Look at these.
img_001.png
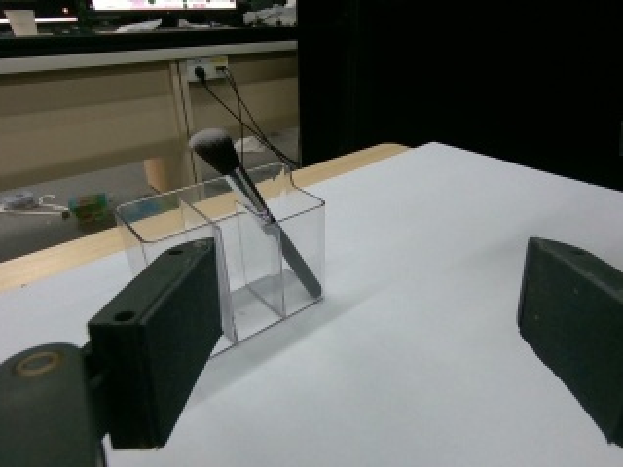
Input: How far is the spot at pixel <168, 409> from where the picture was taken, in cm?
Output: 7.4
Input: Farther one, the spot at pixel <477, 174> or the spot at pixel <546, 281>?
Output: spot at pixel <477, 174>
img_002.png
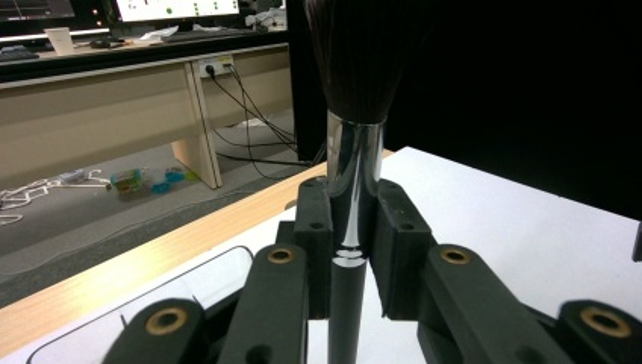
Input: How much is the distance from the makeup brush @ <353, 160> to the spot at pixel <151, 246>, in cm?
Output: 42.4
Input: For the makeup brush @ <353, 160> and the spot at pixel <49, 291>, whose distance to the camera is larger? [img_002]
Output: spot at pixel <49, 291>
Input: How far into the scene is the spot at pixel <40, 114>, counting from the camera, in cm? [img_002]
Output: 119.3
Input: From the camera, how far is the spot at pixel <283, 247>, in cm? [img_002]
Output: 7.3
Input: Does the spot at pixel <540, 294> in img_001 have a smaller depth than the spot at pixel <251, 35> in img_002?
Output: yes
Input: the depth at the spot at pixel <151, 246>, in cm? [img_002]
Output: 42.8
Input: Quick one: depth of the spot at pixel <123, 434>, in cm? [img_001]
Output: 7.1
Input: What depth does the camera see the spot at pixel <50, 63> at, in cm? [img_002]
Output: 79.1
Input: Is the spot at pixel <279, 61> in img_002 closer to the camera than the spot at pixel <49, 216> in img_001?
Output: yes
